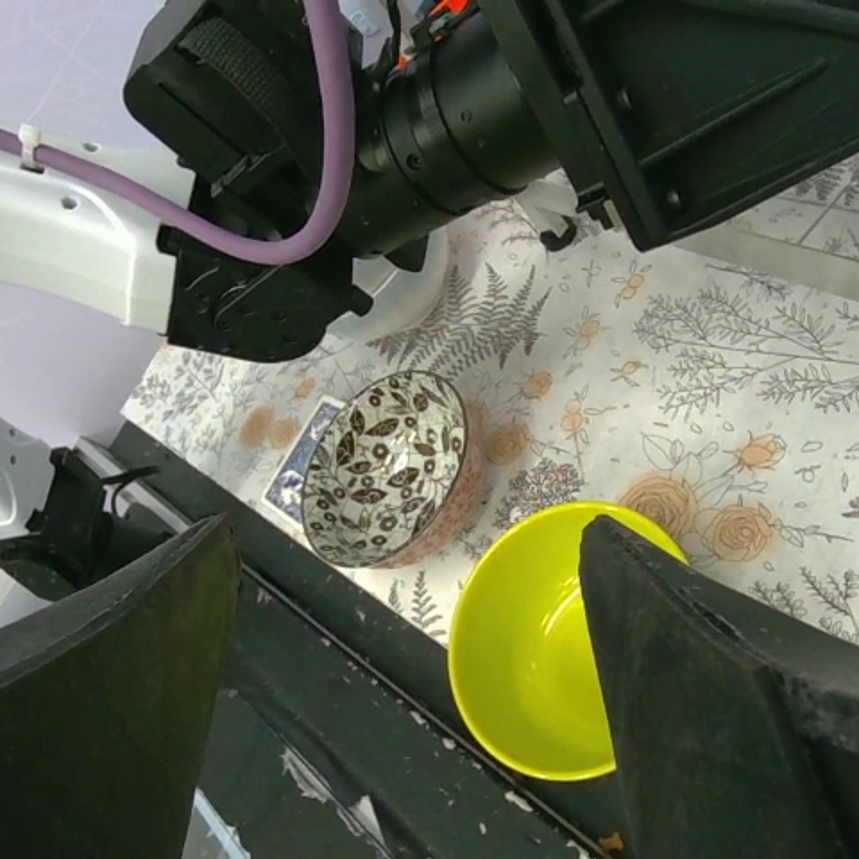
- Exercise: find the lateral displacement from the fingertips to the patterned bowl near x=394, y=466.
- 9mm left
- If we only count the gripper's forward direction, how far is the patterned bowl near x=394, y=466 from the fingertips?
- about 209mm
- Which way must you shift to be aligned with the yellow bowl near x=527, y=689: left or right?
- right
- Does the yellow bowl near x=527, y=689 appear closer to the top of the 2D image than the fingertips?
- no
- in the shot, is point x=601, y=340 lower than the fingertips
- no
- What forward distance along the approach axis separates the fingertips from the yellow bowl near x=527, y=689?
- about 54mm
